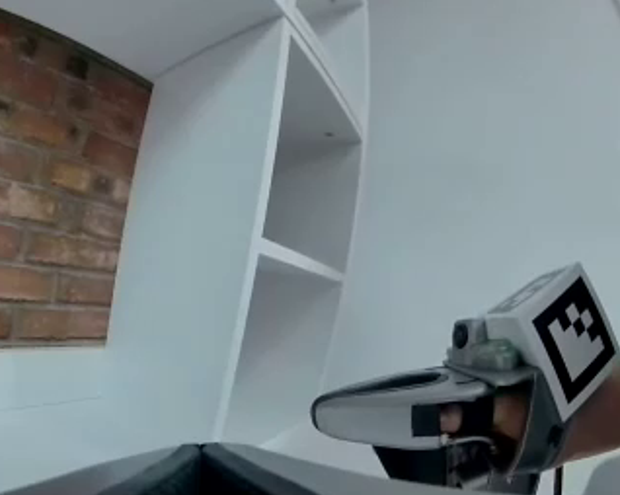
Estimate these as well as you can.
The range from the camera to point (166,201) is 0.322 m.
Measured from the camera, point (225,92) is 0.315 m away.
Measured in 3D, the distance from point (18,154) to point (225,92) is 0.296 m.
